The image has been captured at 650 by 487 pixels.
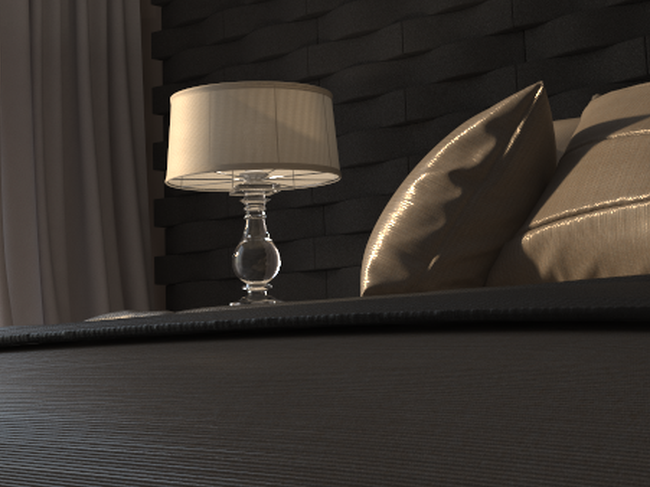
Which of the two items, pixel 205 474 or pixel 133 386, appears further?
pixel 133 386

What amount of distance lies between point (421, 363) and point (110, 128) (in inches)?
146

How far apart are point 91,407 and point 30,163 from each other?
3166 mm

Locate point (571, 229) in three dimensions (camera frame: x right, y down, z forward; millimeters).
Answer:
(384, -21, 1965)

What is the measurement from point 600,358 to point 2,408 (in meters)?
0.57

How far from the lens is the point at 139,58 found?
4.57m

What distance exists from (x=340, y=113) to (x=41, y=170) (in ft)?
3.35

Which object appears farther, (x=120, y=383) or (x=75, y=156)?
(x=75, y=156)

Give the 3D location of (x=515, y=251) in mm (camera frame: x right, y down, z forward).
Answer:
(310, 13, 2061)

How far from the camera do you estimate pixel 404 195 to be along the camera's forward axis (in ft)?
7.13

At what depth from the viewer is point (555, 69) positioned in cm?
328

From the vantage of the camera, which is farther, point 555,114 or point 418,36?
point 418,36

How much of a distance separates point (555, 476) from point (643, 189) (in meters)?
1.24

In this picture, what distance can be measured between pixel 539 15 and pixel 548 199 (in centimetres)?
139

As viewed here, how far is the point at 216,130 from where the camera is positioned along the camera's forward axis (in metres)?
3.18

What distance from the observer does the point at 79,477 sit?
976 mm

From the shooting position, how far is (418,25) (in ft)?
11.8

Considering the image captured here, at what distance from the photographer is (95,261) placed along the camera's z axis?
4219 mm

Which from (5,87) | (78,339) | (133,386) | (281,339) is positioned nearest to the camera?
(133,386)

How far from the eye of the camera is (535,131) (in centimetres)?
207

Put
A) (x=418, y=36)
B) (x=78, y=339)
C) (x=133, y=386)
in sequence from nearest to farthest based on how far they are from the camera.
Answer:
(x=133, y=386) < (x=78, y=339) < (x=418, y=36)

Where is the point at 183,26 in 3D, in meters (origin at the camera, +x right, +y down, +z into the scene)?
(-0.50, -0.76, 4.43)

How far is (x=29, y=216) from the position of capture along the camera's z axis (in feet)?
13.4
